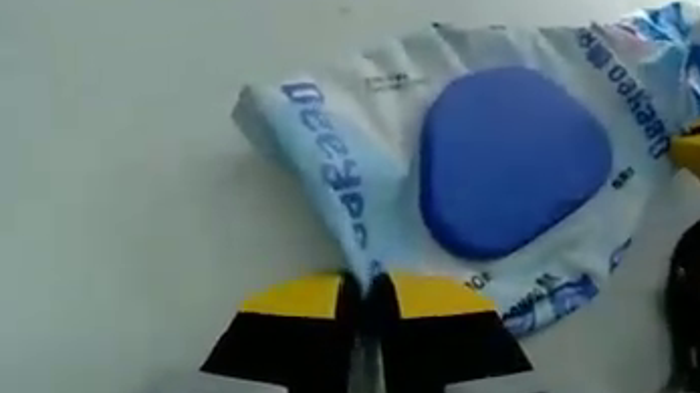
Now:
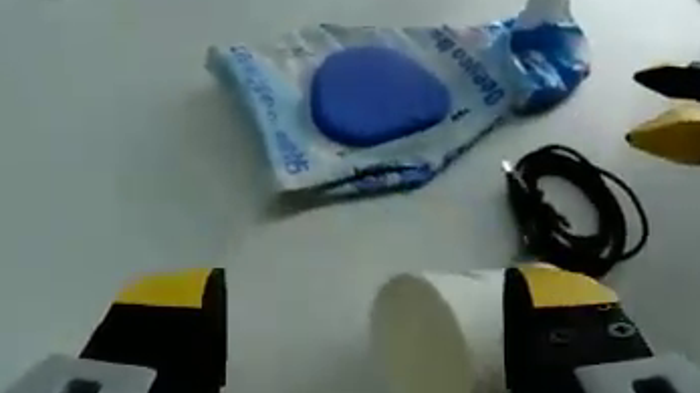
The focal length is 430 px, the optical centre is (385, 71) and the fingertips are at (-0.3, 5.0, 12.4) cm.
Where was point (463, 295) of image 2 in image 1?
out of view
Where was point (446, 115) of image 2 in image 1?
[606, 182]
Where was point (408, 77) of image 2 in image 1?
[560, 121]
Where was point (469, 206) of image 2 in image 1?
[626, 332]
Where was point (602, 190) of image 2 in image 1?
out of view
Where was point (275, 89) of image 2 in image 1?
[362, 164]
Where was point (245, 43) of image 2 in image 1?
[309, 75]
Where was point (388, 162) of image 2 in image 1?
[537, 285]
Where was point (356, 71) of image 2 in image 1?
[487, 115]
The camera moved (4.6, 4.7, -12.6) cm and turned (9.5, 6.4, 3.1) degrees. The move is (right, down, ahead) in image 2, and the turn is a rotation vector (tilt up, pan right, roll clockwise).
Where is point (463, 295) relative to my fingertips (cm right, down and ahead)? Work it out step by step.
Match in image 1: out of view, so can't triangulate
Estimated depth: about 13.3 cm
Right of the camera: about 2.7 cm
Down from the camera: about 7.8 cm
From the fingertips = (right, down, depth) - fingertips = (2.7, 7.8, 13.3) - (-0.3, 5.0, 12.4) = (3.0, 2.8, 0.9) cm
Would the fingertips close on that exact spot? no
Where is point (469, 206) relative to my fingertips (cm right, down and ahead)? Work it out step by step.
Match in image 1: (626, 332)
Lens distortion: too large to triangulate
Estimated depth: about 26.4 cm
Right of the camera: about 5.4 cm
Down from the camera: about 8.8 cm
From the fingertips = (right, down, depth) - fingertips = (5.4, 8.8, 26.4) - (-0.3, 5.0, 12.4) = (5.7, 3.8, 14.0) cm
Would the fingertips close on that exact spot? no
